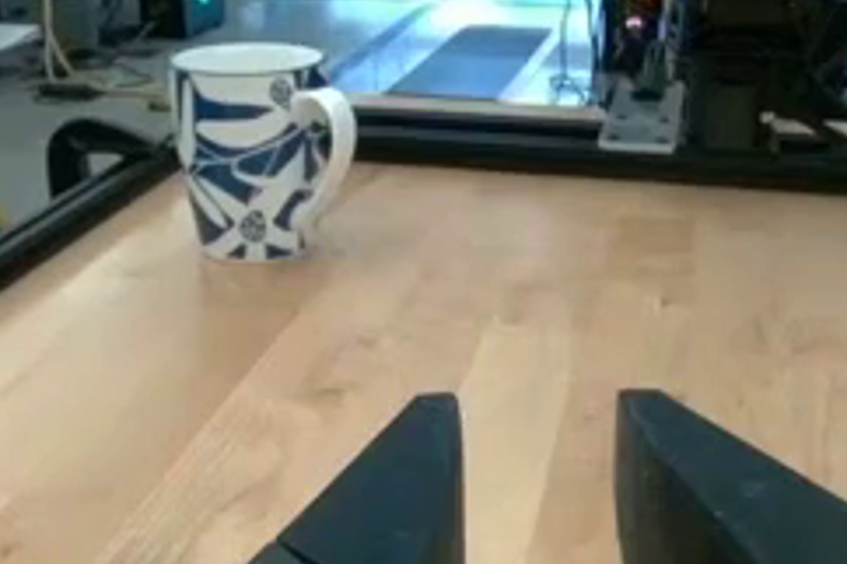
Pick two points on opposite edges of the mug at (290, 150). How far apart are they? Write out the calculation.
Real size ≈ 9.2 cm
Opposite edges: (181, 157), (353, 147)
Apparent size = sqrt((353 - 181)^2 + (157 - 147)^2) = 172 px
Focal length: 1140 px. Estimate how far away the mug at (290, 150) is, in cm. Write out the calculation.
Distance from the camera = focal length * real size / apparent size = 1140 * 9.2 / 172 = 61.0 cm
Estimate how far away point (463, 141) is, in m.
0.802
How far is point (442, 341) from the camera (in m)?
0.533
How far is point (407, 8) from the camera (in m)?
4.340
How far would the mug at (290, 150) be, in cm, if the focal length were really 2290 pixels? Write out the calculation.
Distance from the camera = focal length * real size / apparent size = 2290 * 9.2 / 172 = 122.5 cm
